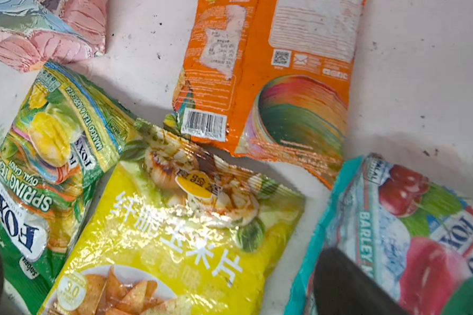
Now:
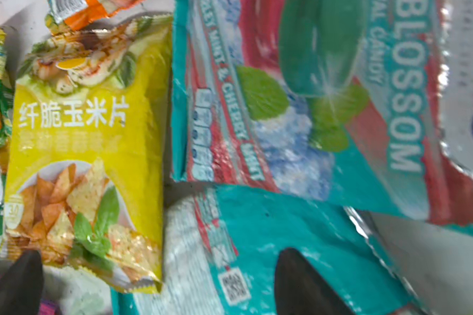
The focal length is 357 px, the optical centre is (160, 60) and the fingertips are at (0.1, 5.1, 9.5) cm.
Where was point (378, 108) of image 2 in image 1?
out of view
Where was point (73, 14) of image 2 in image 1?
[204, 137]
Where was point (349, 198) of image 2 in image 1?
out of view
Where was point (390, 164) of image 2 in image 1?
out of view
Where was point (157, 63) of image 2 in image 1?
[280, 243]
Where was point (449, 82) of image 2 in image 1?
out of view
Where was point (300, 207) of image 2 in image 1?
out of view
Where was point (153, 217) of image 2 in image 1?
out of view
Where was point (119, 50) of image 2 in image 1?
[248, 208]
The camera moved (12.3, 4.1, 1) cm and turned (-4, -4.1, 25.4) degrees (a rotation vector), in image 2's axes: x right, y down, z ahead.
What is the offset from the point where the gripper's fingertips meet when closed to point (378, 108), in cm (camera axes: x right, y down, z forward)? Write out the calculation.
In image 1: out of view, so can't triangulate
Depth by eye ≈ 13.3 cm
Right of the camera = (x - centre x) × depth / focal length = (378 - 160) × 13.3 / 357 = 8.1 cm
Down from the camera = (y - centre y) × depth / focal length = (108 - 60) × 13.3 / 357 = 1.8 cm
Offset = (right, down, depth) - fingertips = (8.1, 1.8, 13.3) - (0.1, 5.1, 9.5) = (8.0, -3.3, 3.8) cm
Would closing now pinch that exact spot? no
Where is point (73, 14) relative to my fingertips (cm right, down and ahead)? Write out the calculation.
In image 1: (204, 137)
Lens distortion: small
With the camera's turn undone = (204, 137) rotated by (4, 4.1, -25.4) degrees = (252, 81)
Disparity in x = 252 - 73 = 179 px
Pixels from centre = 252 - 160 = 92 px
Depth = (focal length × move right - pixels from centre × move ahead) / disparity = (357 × 12.3 - 92 × 1) / 179 = (4391.1 - 92) / 179 = 4299.1 / 179 = 24.0 cm
Right of the camera ≈ -5.8 cm
Down from the camera ≈ -2.9 cm
Offset = (right, down, depth) - fingertips = (-5.8, -2.9, 24.0) - (0.1, 5.1, 9.5) = (-5.9, -8.0, 14.5) cm
Would closing now pinch that exact spot? no
